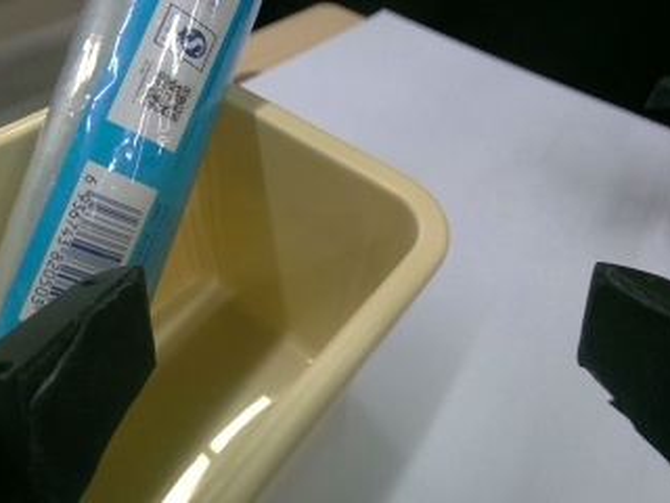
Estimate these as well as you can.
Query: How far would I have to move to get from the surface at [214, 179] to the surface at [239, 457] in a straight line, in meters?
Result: 0.172 m
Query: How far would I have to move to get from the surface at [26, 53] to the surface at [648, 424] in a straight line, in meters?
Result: 1.543 m
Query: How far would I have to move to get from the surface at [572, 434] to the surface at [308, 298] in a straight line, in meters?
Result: 0.188 m
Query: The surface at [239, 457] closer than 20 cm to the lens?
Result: yes
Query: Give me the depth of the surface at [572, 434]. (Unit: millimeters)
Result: 288 mm
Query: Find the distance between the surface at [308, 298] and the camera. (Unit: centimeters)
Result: 26.0 cm
